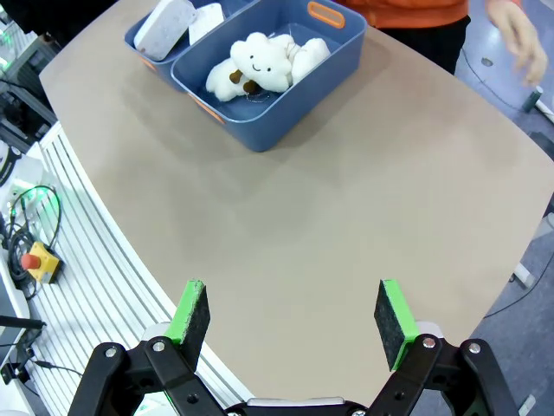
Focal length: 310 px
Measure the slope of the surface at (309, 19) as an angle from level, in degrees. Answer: 84 degrees
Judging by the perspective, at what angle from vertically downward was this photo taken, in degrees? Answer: 21 degrees
